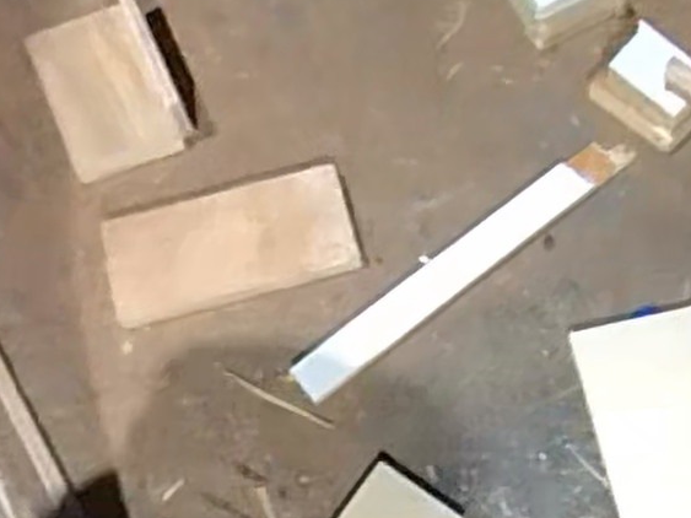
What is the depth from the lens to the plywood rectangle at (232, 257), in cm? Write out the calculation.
Edges: (106, 279), (350, 214)
Actual span across the view ≈ 16.2 cm
Span in pixels = sqrt((350 - 106)^2 + (279 - 214)^2) = 253 px
Focal length ≈ 960 px
Depth = focal length * actual span / span in pixels = 960 * 16.2 / 253 = 61.5 cm
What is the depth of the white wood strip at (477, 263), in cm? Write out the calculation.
Edges: (300, 392), (618, 147)
Actual span across the view ≈ 26.0 cm
Span in pixels = sqrt((618 - 300)^2 + (392 - 147)^2) = 401 px
Depth = focal length * actual span / span in pixels = 960 * 26.0 / 401 = 62.2 cm
